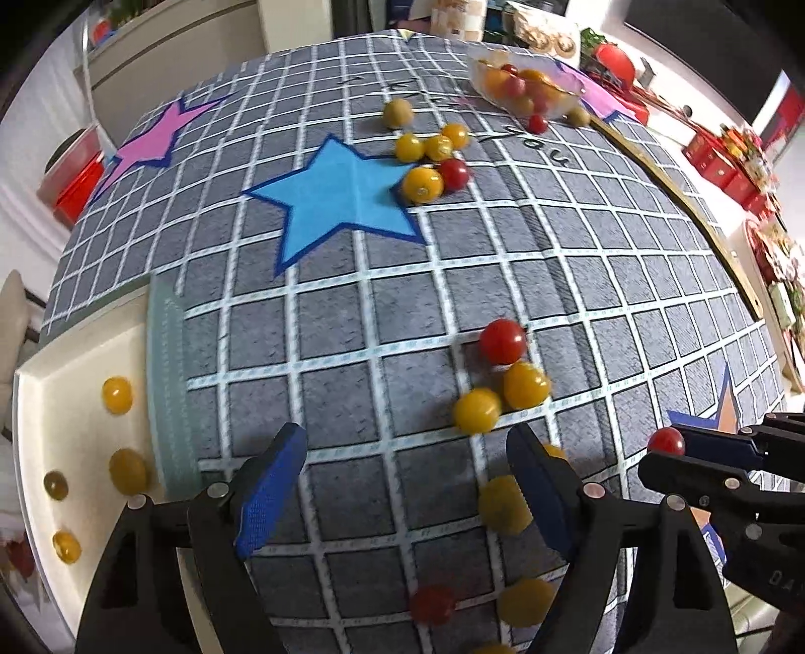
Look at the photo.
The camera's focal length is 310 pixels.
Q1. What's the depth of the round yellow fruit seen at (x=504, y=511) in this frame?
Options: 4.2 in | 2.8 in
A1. 4.2 in

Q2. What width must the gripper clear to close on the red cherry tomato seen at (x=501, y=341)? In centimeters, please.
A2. 2.1 cm

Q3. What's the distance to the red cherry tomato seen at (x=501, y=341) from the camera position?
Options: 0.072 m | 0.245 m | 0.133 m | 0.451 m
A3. 0.133 m

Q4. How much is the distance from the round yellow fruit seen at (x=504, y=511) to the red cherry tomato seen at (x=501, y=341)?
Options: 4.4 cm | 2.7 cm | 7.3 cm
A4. 7.3 cm

